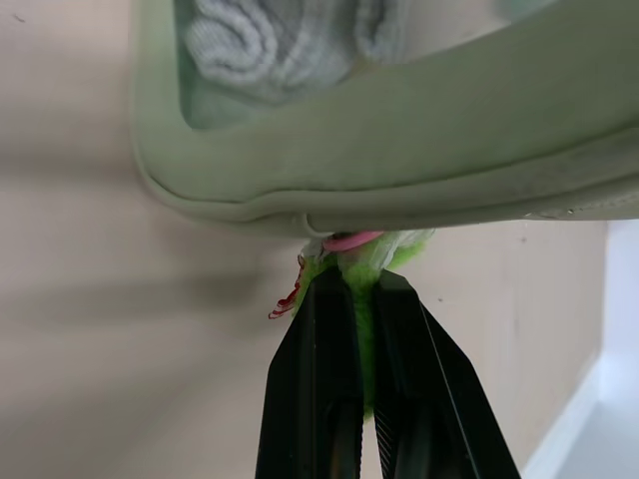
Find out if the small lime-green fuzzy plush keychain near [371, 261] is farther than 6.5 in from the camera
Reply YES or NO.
NO

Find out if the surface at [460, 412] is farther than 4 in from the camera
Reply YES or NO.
NO

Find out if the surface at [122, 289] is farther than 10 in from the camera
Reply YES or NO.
NO

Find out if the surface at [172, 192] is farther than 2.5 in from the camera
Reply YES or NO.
YES

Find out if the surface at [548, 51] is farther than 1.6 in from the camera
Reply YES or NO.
YES

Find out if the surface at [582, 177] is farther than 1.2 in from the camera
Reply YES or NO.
YES

